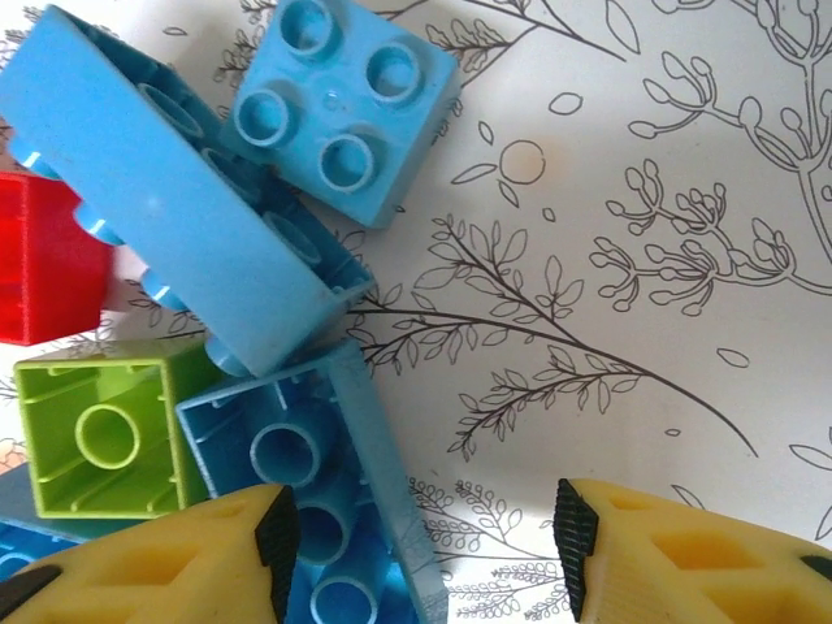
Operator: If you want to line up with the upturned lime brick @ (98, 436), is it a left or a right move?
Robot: left
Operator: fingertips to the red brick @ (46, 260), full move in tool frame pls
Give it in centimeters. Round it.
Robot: 7 cm left; 4 cm up; 2 cm forward
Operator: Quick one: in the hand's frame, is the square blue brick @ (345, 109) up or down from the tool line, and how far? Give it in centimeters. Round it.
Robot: 7 cm up
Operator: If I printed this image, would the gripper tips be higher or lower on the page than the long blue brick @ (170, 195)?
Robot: lower
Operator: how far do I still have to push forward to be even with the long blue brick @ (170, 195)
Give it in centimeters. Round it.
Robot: 1 cm
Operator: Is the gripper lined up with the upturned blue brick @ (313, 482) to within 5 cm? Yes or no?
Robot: yes
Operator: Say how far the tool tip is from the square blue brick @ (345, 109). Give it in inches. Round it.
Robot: 3 in
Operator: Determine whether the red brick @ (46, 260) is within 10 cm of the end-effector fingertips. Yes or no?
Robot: yes
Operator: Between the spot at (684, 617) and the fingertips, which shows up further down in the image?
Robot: the spot at (684, 617)
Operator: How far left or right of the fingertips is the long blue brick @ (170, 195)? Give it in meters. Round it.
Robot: 0.04 m left
